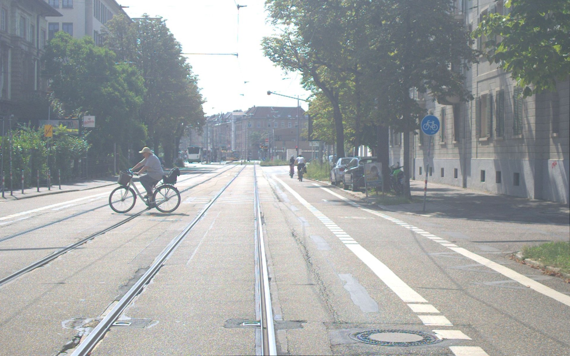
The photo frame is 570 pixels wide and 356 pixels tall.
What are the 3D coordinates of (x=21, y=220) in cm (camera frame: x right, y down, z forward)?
(-588, 104, 2284)

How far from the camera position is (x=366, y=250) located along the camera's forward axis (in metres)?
16.4

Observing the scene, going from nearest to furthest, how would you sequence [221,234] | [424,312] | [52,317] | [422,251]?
1. [52,317]
2. [424,312]
3. [422,251]
4. [221,234]

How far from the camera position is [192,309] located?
32.9 ft

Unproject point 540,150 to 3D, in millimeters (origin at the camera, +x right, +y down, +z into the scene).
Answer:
(8401, -780, 33239)

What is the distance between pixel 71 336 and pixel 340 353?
7.60 ft

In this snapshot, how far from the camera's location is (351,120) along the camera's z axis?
58633 millimetres

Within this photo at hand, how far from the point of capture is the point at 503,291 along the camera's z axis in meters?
12.0

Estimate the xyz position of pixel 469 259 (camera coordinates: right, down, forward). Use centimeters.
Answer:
(286, 129, 1559)

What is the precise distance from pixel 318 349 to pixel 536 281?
18.8 feet

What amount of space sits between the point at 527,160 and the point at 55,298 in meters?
26.5

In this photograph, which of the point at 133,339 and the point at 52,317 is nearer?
the point at 133,339

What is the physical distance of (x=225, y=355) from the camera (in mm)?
7833

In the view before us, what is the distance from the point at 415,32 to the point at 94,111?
41765 millimetres

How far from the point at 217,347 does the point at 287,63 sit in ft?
165

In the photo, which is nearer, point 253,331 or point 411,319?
point 253,331

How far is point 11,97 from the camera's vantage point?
6797cm

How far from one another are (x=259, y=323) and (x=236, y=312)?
63 centimetres

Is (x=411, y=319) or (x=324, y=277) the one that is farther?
(x=324, y=277)

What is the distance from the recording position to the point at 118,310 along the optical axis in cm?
1000

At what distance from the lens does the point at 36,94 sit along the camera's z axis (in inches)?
2913

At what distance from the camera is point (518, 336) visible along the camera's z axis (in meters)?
8.88

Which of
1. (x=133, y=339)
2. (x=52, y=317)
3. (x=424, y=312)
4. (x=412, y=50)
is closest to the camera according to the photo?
(x=133, y=339)
